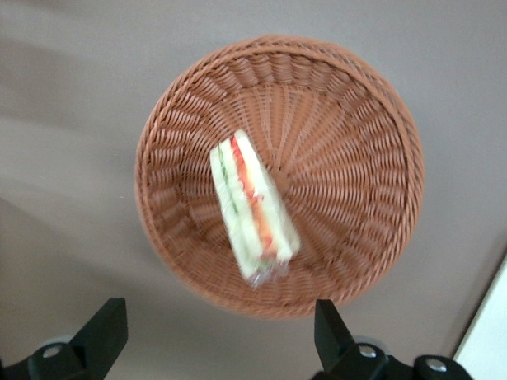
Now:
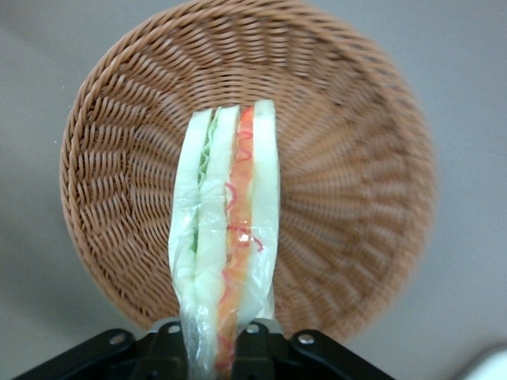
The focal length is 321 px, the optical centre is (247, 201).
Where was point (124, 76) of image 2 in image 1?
[164, 130]
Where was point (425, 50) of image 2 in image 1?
[373, 30]
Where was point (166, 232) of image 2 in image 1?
[228, 233]
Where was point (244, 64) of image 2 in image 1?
[244, 90]
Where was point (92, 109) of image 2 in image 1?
[149, 161]
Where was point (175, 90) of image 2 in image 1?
[199, 126]
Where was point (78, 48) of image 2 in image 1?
[118, 122]
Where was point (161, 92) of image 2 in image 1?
[190, 132]
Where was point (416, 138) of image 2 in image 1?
[387, 97]
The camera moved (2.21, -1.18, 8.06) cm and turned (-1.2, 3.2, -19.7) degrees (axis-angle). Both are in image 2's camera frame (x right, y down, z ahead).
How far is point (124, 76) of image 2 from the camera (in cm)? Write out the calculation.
Same point in image 1: (164, 130)
Lens distortion: small
With the camera's turn undone = (164, 130) rotated by (1.2, -3.2, 19.7) degrees = (175, 95)
Parallax in x = 175 - 124 = 51 px
Pixels from centre = 175 - 247 = -72 px
Depth = (focal length × move right - pixels from centre × move ahead) / parallax = (321 × 2.21 - (-72) × 8.06) / 51 = (709.41 - (-580.32)) / 51 = 1289.73 / 51 = 25.3 cm
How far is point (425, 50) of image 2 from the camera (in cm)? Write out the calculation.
Same point in image 1: (373, 30)
Lens distortion: small
With the camera's turn undone = (373, 30) rotated by (1.2, -3.2, 19.7) degrees = (404, 75)
Parallax in y = 75 - 50 = 25 px
Pixels from centre = 75 - 201 = -126 px
Depth = (focal length × move down - pixels from centre × move ahead) / parallax = (321 × (-1.18) - (-126) × 8.06) / 25 = (-378.78 - (-1015.56)) / 25 = 636.78 / 25 = 25.5 cm
